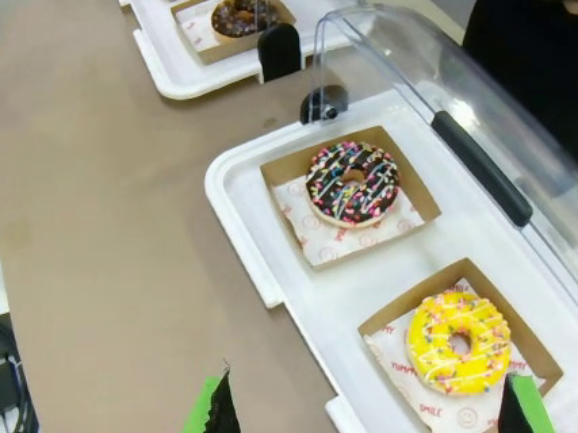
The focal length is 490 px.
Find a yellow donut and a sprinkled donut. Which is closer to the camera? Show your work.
Yellow donut: at (448, 314), depth ~ 41.9 cm
Sprinkled donut: at (352, 179), depth ~ 48.0 cm
Compare the depths: 41.9 < 48.0
Answer: yellow donut
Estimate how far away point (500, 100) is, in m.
0.35
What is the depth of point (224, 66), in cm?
57.8
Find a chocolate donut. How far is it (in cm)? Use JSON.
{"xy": [232, 18], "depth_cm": 60.2}
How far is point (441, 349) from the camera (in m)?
0.40
